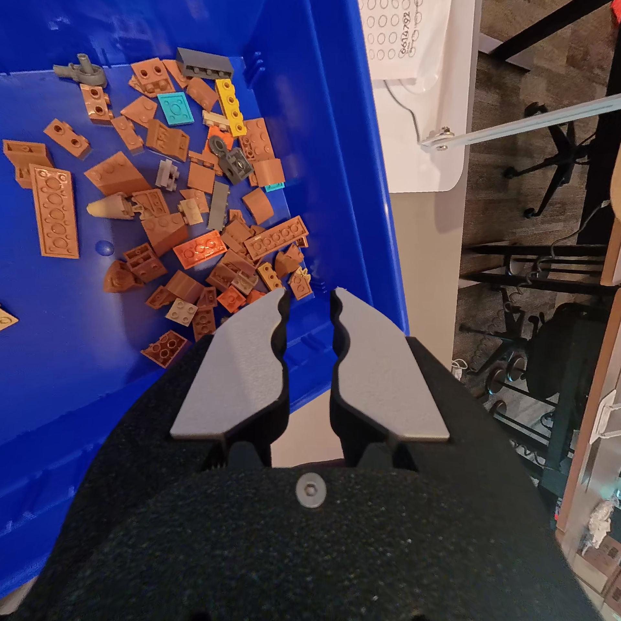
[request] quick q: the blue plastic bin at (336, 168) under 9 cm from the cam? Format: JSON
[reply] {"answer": false}
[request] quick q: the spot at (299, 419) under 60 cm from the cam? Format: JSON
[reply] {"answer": true}
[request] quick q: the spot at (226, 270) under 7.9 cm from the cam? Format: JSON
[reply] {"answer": false}
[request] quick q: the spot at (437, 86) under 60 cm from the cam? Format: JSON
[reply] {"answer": true}
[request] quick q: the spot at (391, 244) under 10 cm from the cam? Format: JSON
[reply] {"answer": false}
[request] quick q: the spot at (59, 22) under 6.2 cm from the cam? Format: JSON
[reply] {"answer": false}
